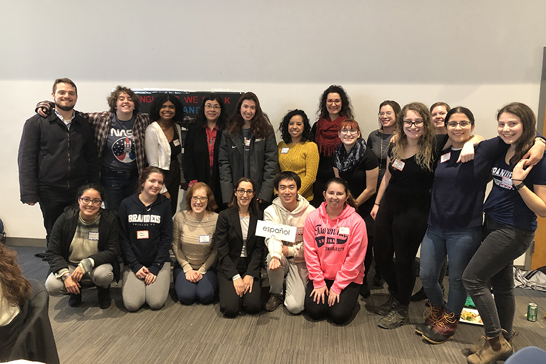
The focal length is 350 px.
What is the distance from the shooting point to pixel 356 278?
9.11 ft

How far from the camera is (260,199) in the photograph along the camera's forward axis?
3.30m

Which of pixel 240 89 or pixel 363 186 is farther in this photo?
pixel 240 89

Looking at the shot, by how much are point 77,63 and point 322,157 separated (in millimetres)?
3104

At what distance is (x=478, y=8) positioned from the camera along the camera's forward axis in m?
3.52

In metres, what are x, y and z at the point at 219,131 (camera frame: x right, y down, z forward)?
(-0.52, -0.50, 3.40)

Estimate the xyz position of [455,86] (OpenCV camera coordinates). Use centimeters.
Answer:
(191, -100, 365)

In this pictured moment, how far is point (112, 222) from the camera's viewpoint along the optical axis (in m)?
2.97

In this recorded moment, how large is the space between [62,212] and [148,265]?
38.2 inches

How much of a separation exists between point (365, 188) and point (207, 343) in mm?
1792

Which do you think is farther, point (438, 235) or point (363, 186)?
point (363, 186)

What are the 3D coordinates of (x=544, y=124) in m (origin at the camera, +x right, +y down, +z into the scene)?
(2.76, -0.58, 3.56)

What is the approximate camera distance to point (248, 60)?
153 inches

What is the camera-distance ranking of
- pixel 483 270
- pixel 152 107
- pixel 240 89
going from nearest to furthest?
1. pixel 483 270
2. pixel 152 107
3. pixel 240 89

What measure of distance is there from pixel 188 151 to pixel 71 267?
4.65 feet

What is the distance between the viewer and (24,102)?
13.9ft

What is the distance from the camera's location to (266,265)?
10.2 ft

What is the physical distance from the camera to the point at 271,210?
9.91 feet

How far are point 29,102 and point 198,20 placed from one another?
7.52 ft

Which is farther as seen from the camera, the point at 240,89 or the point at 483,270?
the point at 240,89

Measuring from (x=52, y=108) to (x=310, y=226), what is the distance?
245cm

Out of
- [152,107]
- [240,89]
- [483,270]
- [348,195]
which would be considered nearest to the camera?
[483,270]

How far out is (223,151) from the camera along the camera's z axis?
3.29m
